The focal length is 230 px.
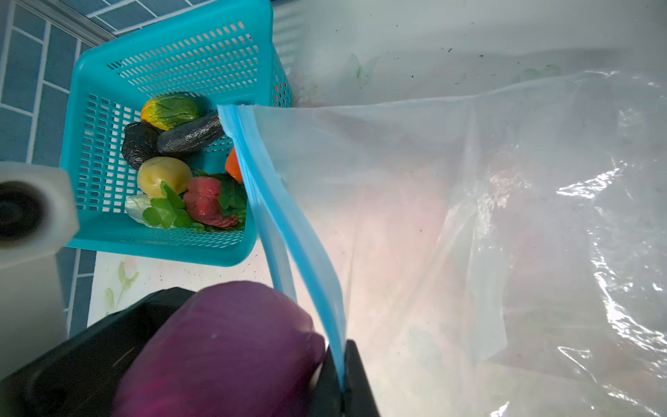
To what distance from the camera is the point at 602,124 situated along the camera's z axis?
22.1cm

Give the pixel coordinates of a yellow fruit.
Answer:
[164,176]

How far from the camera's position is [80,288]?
0.488 m

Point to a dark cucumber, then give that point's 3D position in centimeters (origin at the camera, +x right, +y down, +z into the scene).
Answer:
[191,135], at (-21.5, -11.3, 34.3)

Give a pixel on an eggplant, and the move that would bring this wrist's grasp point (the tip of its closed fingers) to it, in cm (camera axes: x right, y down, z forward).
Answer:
(139, 145), offset (-30.8, -15.6, 26.8)

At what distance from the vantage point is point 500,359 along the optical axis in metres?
0.233

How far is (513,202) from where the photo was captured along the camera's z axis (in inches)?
9.42

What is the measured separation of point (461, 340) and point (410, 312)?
2.17 inches

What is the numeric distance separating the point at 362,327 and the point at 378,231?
109mm

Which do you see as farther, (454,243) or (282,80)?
(282,80)

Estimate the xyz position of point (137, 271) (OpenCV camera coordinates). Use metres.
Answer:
(-0.367, 0.091, 0.426)

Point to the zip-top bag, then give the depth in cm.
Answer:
(469,217), 25.2 cm

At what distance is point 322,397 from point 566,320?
0.268 m

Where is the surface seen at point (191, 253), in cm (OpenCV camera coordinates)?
(-14.5, 3.2, 23.1)

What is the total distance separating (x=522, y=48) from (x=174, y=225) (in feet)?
1.392

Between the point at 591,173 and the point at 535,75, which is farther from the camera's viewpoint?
the point at 535,75

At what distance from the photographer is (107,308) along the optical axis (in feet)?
1.465

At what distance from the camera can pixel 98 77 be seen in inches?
13.74

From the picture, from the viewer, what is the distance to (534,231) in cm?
23.2

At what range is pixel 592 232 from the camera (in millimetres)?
217

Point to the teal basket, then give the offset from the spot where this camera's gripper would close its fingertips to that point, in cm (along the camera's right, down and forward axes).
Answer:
(173, 65), offset (-22.6, -24.7, 22.8)

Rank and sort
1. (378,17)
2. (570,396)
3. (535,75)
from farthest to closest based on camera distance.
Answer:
(378,17) > (535,75) > (570,396)

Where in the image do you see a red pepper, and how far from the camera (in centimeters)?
(209,202), 28.8 centimeters
